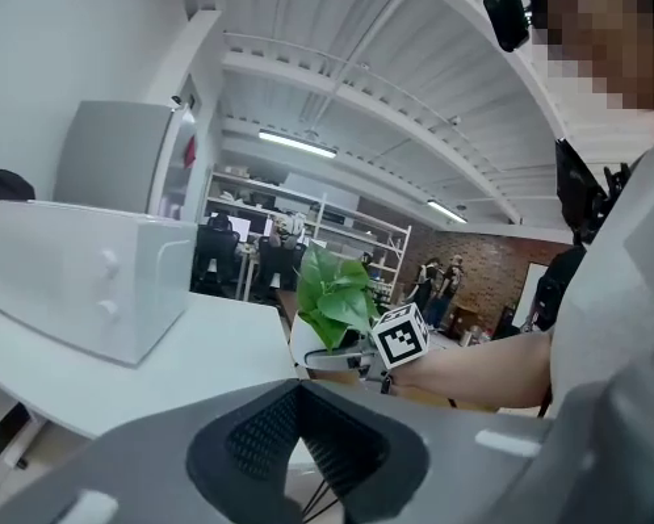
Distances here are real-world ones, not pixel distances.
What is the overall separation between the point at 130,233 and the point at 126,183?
27.20 inches

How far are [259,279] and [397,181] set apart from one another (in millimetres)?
3463

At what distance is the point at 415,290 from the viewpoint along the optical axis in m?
4.24

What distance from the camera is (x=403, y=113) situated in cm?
215.4

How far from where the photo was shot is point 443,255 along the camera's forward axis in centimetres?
484.5

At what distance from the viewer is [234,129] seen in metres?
2.93

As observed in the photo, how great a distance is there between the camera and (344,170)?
397.8cm

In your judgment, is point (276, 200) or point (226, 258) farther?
point (276, 200)

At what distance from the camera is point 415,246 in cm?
567.3

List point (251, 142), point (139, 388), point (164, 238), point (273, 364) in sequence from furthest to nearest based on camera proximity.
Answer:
point (251, 142) > point (273, 364) > point (164, 238) > point (139, 388)

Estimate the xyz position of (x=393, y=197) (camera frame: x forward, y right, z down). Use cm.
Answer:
(446.4, 151.5, -146.5)

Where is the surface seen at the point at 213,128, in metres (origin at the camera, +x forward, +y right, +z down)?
(2.442, -1.623, -2.076)

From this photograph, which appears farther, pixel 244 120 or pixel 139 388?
pixel 244 120

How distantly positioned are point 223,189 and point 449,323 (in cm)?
540.8

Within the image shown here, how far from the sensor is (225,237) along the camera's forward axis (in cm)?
202.6

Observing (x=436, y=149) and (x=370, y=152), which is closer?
(x=436, y=149)

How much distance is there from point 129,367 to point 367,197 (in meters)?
4.78

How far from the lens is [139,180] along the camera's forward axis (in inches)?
22.38

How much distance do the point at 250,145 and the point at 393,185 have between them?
2.94 m

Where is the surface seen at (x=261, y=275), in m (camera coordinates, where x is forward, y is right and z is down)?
(2.071, -0.698, 0.137)

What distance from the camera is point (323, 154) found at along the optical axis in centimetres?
288.5

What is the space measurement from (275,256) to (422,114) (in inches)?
94.77

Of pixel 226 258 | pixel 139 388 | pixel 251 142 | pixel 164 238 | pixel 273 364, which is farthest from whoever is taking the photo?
pixel 251 142
